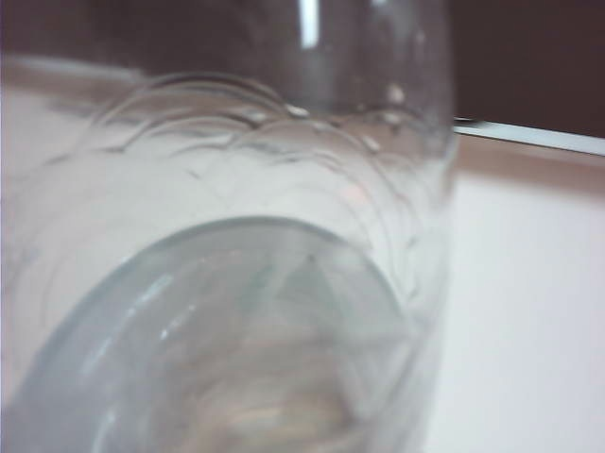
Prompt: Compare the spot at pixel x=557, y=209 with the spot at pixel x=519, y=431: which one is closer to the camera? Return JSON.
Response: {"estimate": "spot at pixel x=519, y=431"}

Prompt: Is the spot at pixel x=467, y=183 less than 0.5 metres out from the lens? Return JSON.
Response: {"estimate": true}

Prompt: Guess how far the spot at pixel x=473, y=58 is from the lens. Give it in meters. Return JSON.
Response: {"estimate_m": 0.414}

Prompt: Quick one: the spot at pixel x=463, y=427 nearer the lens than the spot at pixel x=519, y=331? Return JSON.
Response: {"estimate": true}

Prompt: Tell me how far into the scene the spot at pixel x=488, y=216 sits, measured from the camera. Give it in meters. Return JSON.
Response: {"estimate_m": 0.337}

